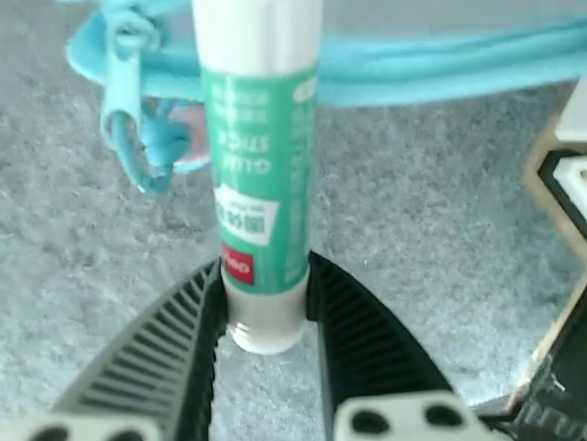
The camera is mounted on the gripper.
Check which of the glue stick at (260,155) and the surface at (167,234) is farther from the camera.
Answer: surface at (167,234)
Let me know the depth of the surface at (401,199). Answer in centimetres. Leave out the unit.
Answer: 24.5
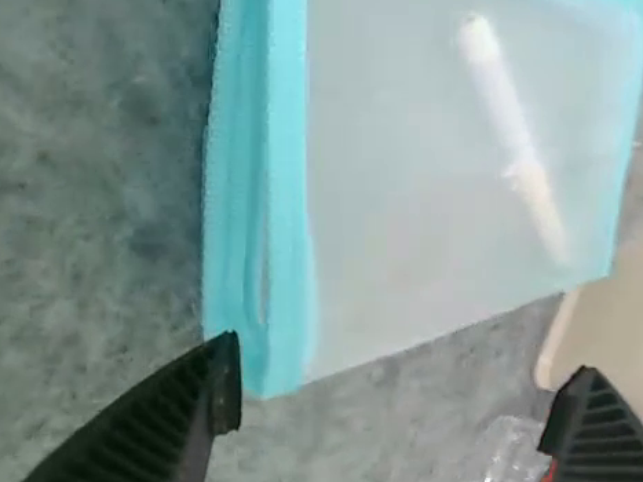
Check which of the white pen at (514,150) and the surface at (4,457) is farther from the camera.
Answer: white pen at (514,150)
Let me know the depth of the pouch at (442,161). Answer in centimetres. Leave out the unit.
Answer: 20.8
